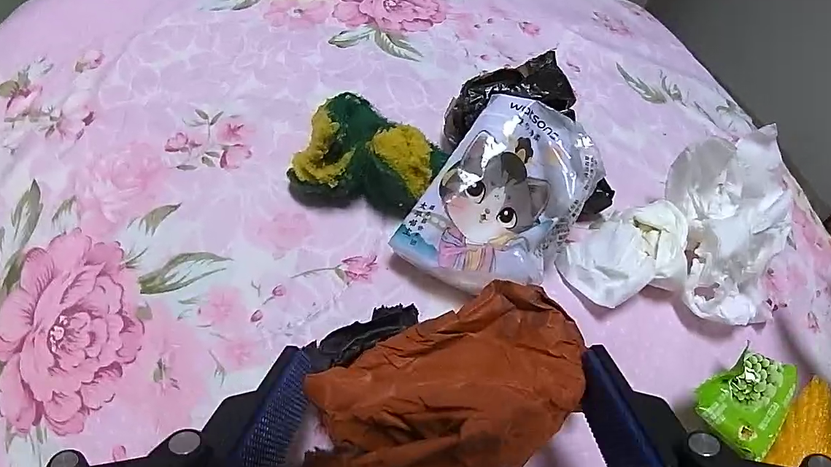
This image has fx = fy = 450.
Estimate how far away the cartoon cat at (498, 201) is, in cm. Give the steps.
Actual size ≈ 3.8 cm
Endpoints: (441, 200), (546, 203)
Apparent size = √((546 − 441)² + (203 − 200)²) = 105 px
Distance from the camera = focal length × actual size ÷ apparent size = 450 × 3.8 ÷ 105 = 16.3 cm
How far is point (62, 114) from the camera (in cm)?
16.6
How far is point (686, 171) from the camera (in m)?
0.18
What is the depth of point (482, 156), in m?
0.15
